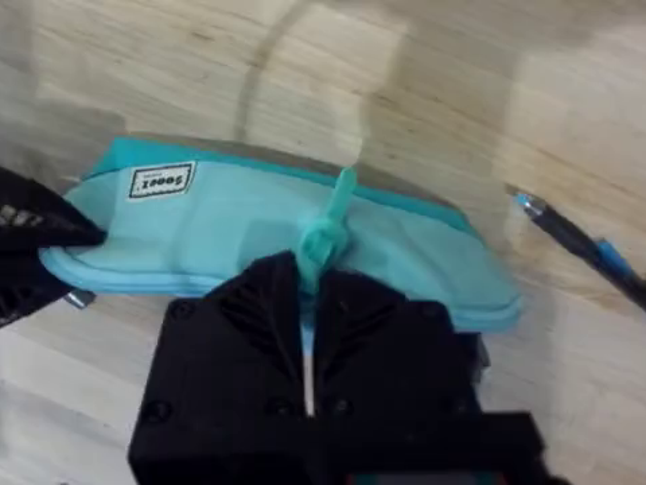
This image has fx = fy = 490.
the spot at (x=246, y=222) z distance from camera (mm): 221
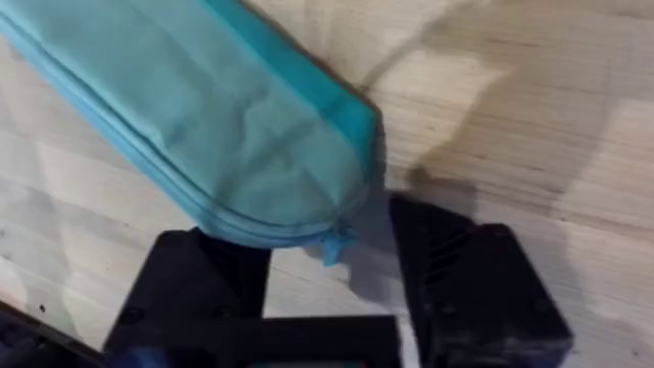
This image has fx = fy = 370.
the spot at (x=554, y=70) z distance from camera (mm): 166
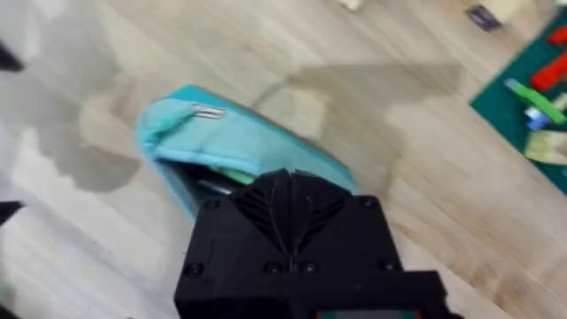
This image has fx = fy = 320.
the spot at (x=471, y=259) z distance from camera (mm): 354
